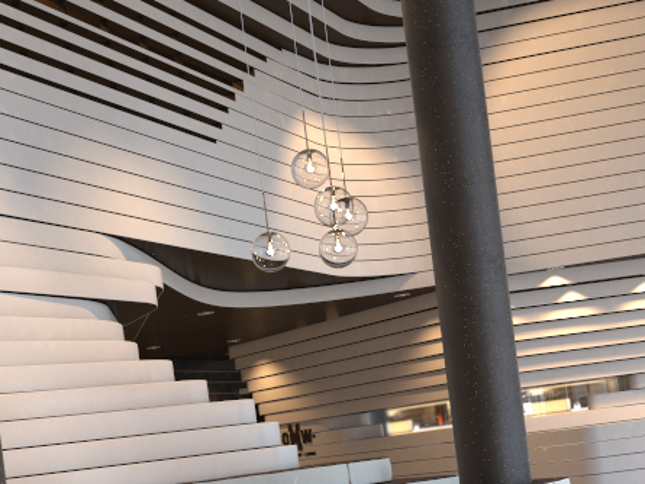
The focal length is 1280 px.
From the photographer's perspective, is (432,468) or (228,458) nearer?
(228,458)

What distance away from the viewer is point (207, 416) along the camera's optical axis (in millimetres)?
8697

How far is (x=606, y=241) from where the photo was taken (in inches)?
568

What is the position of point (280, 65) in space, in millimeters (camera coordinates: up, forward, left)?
(1780, 13776, 445)

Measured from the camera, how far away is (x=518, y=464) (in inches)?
257

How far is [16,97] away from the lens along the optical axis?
927cm

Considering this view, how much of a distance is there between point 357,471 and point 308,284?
625 centimetres

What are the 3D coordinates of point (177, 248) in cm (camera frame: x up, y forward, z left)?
(-6, 1113, 125)

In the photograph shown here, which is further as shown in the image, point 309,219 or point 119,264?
point 309,219

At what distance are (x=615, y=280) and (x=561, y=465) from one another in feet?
7.27

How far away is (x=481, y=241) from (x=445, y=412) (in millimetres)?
9857

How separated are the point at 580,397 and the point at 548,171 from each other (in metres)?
2.84

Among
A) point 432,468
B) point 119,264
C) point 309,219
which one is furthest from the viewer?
point 432,468

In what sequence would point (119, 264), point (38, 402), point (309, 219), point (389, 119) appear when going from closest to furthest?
point (38, 402) → point (119, 264) → point (309, 219) → point (389, 119)

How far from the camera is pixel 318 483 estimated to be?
834 cm

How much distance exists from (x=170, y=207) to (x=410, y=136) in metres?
4.67

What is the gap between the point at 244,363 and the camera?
18758mm

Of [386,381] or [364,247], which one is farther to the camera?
[386,381]

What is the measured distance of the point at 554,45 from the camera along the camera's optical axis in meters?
14.8

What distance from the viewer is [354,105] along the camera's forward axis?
14905 mm

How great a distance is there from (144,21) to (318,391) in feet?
24.8

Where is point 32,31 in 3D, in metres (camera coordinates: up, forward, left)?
(1.52, 9.75, 2.14)

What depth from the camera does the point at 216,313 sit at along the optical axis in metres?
14.7
